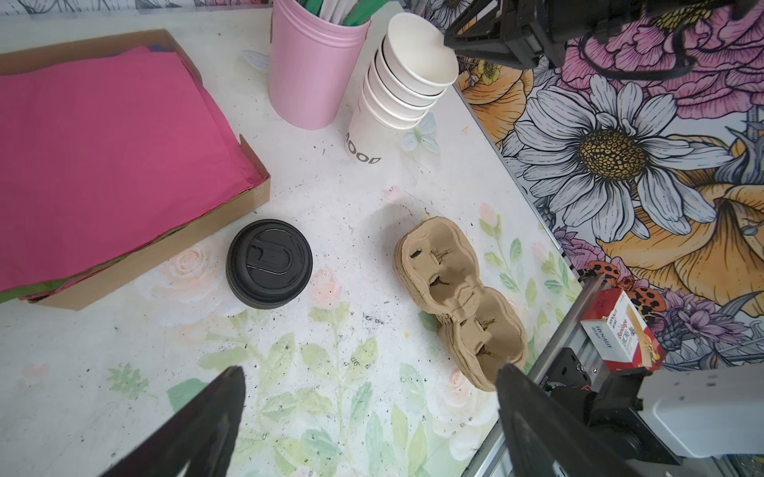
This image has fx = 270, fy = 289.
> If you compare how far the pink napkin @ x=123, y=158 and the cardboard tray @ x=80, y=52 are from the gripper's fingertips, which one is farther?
the cardboard tray
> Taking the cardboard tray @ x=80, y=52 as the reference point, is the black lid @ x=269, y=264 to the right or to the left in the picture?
right
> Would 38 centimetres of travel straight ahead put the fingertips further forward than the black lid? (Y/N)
Y
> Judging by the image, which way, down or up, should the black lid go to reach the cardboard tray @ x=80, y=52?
up
